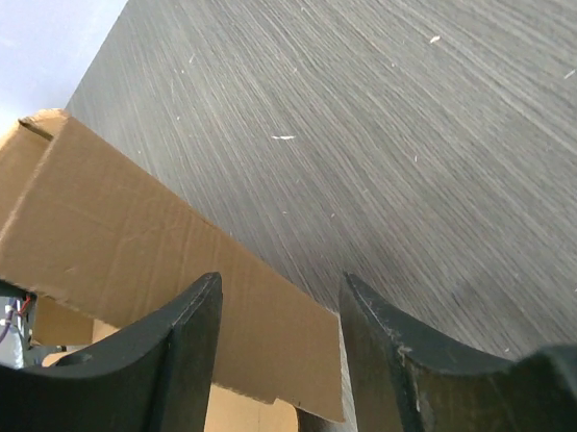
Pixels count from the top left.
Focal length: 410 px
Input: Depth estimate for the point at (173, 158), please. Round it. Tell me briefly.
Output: Measured from the camera, the point at (173, 158) is 41 cm away.
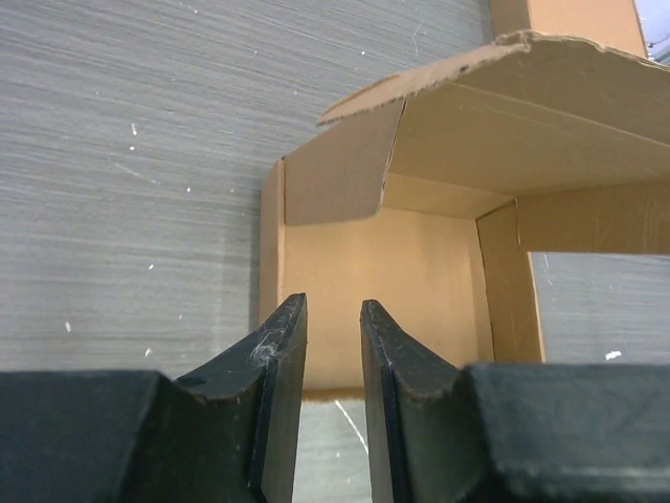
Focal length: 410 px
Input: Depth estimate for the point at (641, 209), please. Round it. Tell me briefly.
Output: Measured from the camera, the point at (641, 209) is 30 cm away.
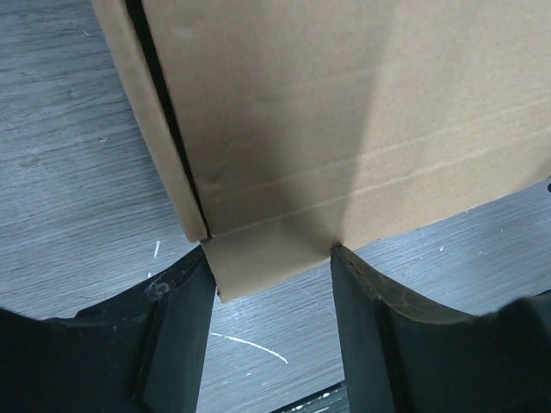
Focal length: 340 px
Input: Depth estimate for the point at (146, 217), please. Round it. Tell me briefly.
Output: Measured from the camera, the point at (146, 217) is 15 cm away.
